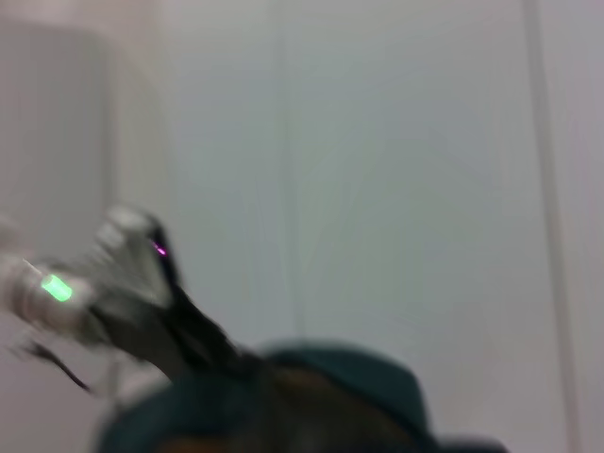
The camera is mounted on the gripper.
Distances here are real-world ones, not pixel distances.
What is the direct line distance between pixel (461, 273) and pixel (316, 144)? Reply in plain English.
246 millimetres
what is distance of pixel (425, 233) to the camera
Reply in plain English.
Somewhere near 538 millimetres.
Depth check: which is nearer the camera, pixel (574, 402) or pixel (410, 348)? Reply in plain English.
Should be pixel (574, 402).
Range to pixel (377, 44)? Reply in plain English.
I'd say 589 millimetres.
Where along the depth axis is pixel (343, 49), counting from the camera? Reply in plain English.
Approximately 630 millimetres.
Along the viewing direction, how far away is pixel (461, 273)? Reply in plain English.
508 millimetres.
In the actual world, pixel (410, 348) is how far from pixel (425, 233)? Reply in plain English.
~114 millimetres
